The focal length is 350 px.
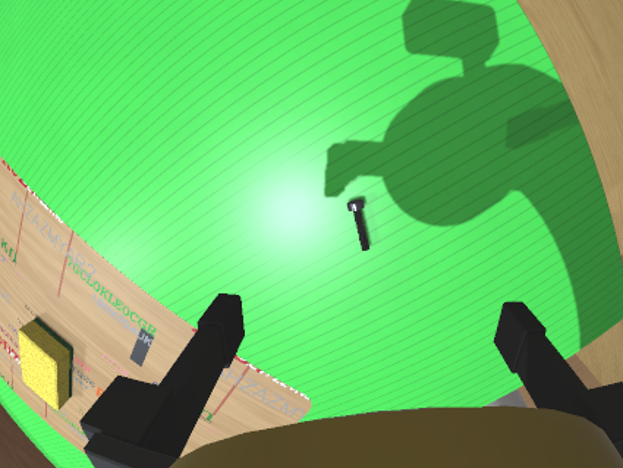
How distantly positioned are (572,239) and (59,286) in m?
0.479

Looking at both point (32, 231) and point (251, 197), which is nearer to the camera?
point (251, 197)

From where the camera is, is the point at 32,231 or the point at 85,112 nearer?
the point at 85,112

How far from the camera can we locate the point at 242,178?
24.2 cm

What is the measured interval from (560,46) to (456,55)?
94.5 centimetres

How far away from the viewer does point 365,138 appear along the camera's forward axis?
0.223m

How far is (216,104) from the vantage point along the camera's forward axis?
9.05 inches

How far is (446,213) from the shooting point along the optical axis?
230 mm

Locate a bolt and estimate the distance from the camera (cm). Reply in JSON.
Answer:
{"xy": [359, 222], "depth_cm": 23.2}

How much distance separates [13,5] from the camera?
0.222 meters

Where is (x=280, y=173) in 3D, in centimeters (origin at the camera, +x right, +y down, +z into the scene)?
(-2.1, -4.1, 23.8)

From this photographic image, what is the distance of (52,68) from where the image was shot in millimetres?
237

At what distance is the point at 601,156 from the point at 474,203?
1012 millimetres

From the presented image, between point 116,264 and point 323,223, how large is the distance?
189 mm

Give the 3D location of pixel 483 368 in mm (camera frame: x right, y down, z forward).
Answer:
(146, 118, 261)

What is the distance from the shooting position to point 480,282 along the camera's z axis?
0.240 m

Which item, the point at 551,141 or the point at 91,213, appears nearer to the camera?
the point at 551,141

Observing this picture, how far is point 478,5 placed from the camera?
0.608 feet

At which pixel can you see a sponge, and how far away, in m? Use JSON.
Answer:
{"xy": [46, 363], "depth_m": 0.293}
